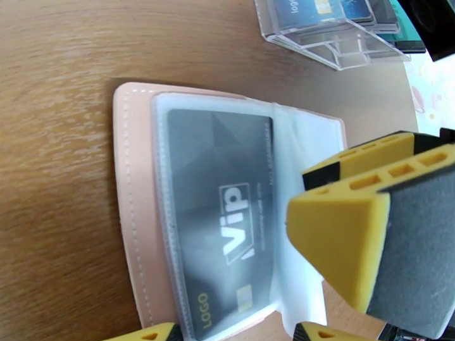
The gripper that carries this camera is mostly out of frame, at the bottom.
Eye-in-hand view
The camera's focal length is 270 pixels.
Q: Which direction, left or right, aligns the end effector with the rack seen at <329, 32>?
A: right
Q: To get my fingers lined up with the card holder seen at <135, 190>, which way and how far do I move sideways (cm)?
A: 3.6 to the left
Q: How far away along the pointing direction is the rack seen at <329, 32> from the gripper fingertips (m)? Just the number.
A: 0.091
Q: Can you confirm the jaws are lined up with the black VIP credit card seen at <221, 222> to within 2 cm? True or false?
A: false
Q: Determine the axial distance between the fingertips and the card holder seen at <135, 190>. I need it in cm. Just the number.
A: 1.6
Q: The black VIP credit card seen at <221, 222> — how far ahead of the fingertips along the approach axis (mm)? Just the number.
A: 26
